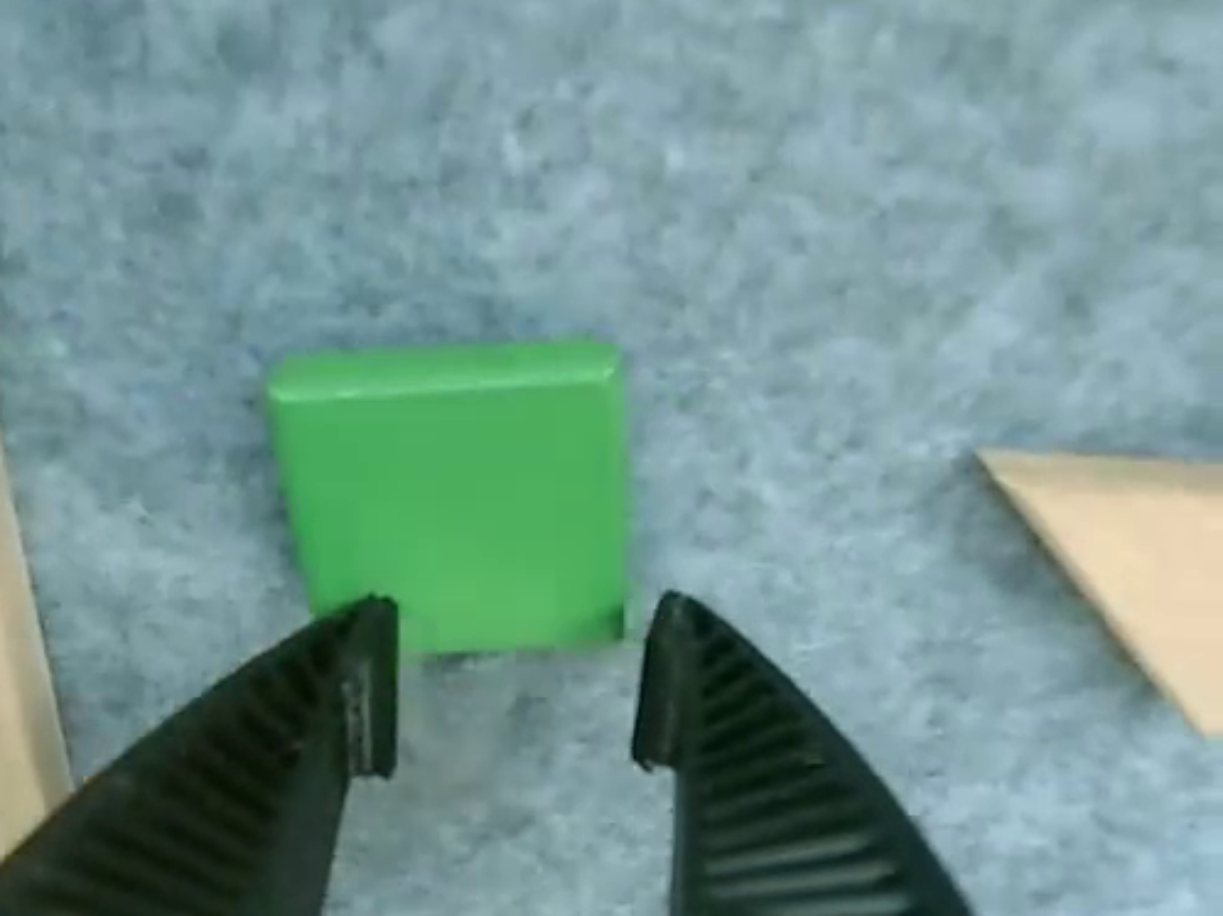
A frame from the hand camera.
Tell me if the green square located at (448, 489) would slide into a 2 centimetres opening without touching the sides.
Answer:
No
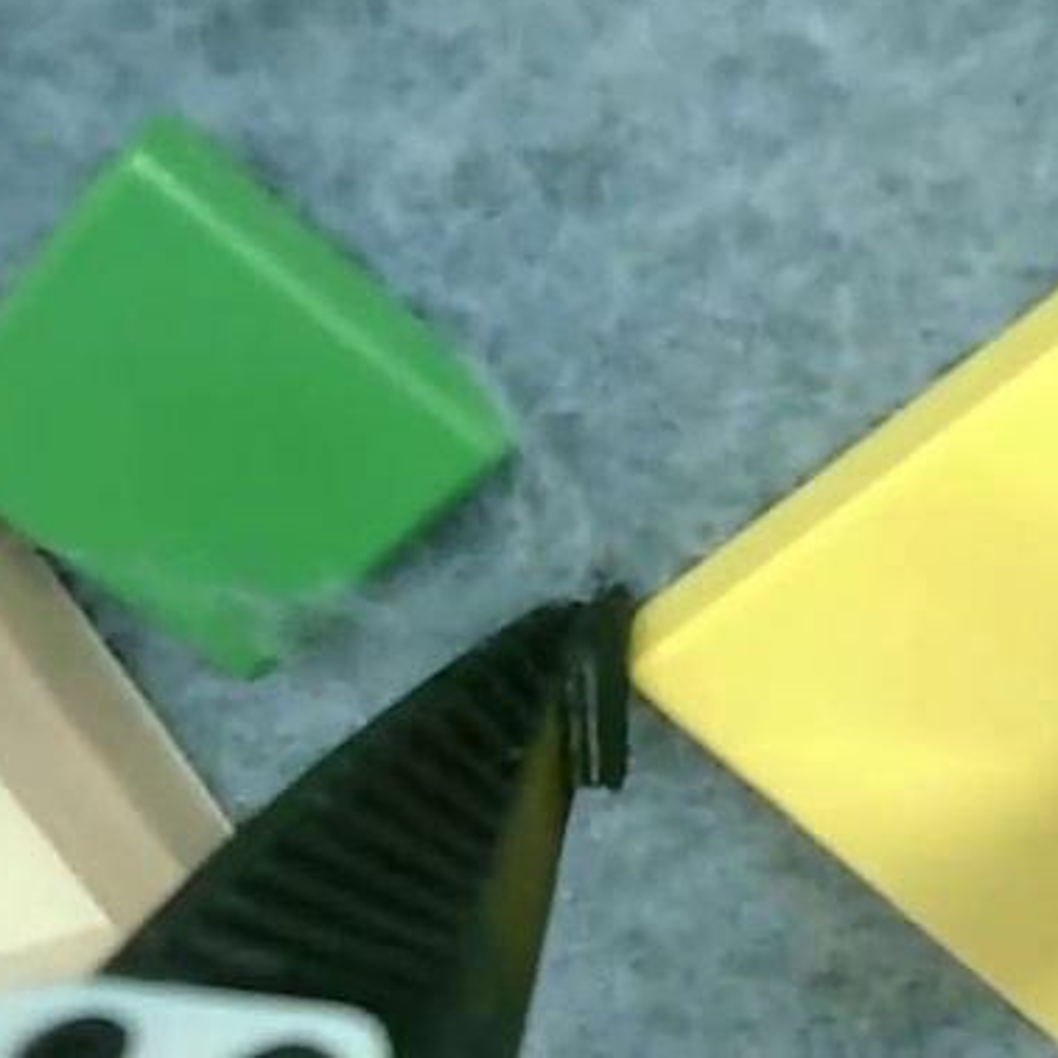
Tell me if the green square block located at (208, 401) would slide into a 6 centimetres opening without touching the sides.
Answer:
Yes
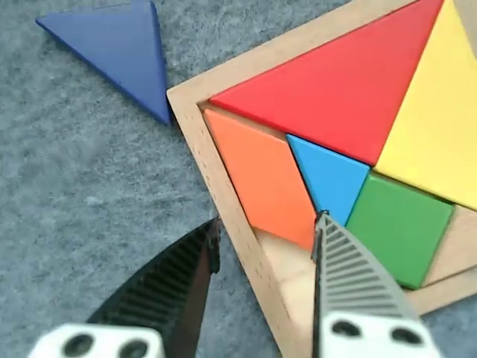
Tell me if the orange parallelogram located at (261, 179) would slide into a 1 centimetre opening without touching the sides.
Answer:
No
